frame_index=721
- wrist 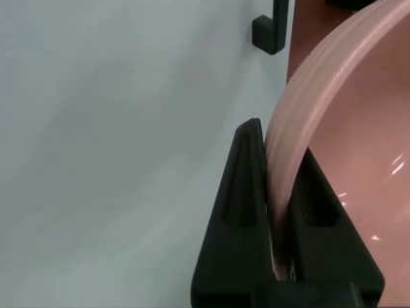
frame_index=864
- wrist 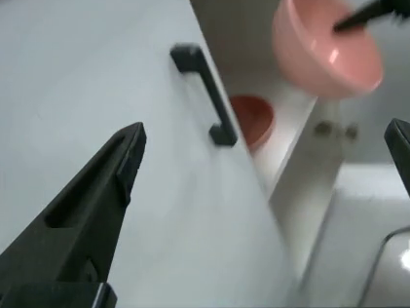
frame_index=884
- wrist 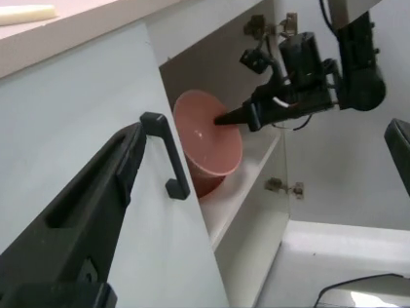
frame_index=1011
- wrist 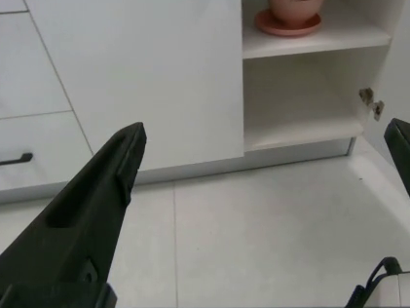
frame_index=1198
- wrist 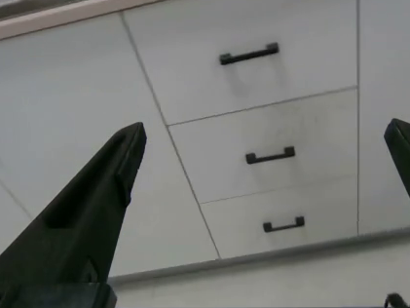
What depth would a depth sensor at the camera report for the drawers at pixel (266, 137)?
about 0.636 metres
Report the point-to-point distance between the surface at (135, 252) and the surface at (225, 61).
about 0.561 metres
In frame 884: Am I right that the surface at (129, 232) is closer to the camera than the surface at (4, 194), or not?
no
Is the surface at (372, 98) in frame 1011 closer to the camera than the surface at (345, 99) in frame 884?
no
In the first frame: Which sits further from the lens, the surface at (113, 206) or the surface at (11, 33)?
the surface at (113, 206)
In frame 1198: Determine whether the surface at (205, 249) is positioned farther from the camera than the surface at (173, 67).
yes
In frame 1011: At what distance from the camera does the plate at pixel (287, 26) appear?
about 0.771 metres
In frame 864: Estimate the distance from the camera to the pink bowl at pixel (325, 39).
about 0.447 metres
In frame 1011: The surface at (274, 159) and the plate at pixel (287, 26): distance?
about 0.393 metres
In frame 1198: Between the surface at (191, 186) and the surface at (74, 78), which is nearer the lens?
the surface at (74, 78)
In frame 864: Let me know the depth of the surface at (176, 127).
about 0.237 metres
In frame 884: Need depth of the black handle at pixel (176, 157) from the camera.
about 0.312 metres
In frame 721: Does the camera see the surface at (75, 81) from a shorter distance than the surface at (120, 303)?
yes
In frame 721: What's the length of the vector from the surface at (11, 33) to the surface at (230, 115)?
about 0.143 metres
